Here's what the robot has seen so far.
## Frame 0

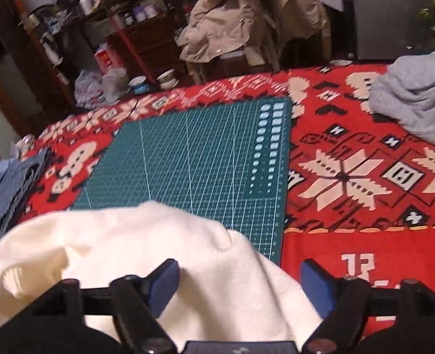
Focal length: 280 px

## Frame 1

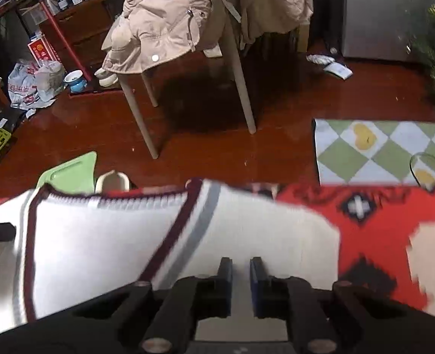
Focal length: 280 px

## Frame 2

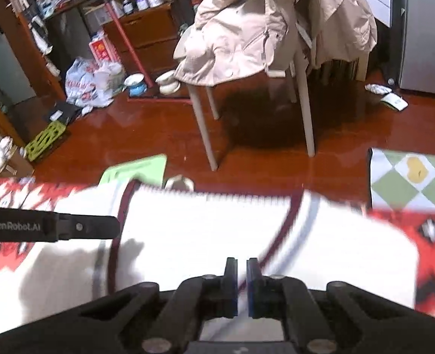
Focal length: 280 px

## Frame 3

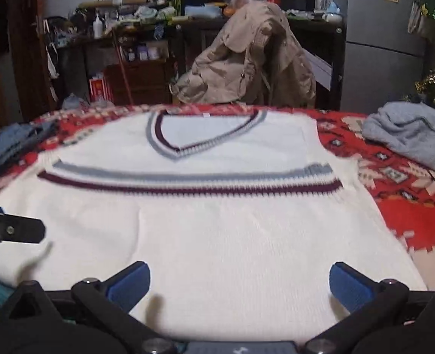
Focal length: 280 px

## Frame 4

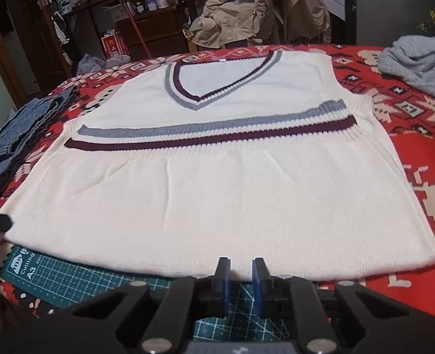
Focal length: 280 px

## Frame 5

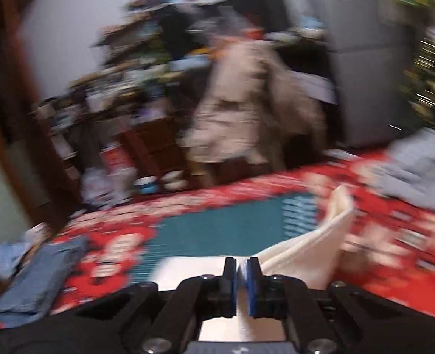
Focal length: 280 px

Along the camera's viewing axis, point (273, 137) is 120 centimeters out.
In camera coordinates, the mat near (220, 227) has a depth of 46 centimeters.
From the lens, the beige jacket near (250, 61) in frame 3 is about 102 centimeters away.
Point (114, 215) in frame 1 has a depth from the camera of 21 centimeters.
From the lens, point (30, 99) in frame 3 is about 235 centimeters away.
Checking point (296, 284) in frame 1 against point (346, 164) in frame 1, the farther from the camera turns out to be point (346, 164) in frame 1.
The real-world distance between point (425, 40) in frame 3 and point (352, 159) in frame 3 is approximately 152 centimeters.
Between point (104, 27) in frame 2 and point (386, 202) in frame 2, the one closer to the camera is point (386, 202) in frame 2.
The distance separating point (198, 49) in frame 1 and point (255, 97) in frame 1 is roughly 48 centimeters.
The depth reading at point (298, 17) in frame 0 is 97 centimeters.
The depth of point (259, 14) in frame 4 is 95 centimeters.
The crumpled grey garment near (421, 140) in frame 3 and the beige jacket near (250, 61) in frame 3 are 80 centimeters apart.
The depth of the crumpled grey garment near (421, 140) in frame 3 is 34 centimeters.
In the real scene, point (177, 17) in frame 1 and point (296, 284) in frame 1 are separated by 66 centimeters, point to point.
